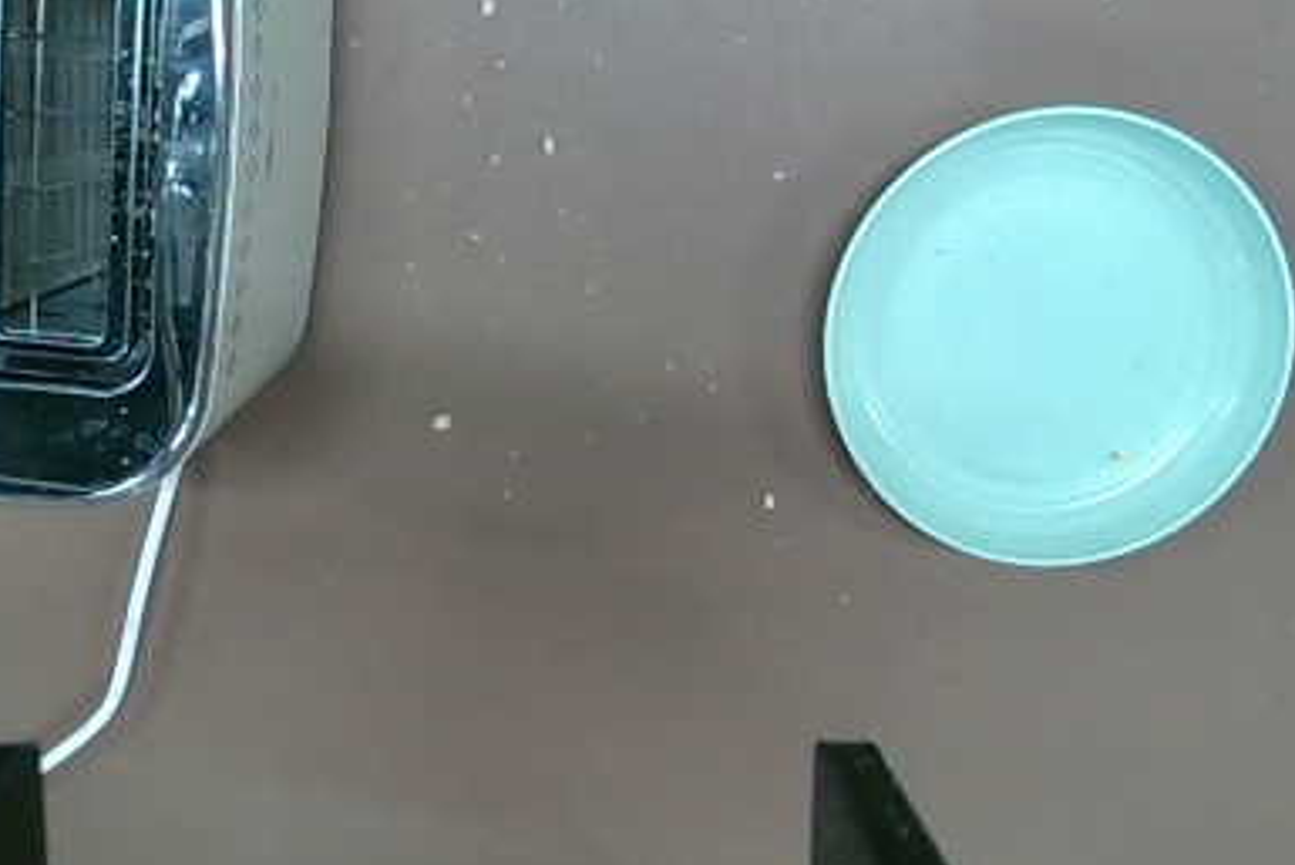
The blue plate at x=1061, y=314 measures 0.198 m across.
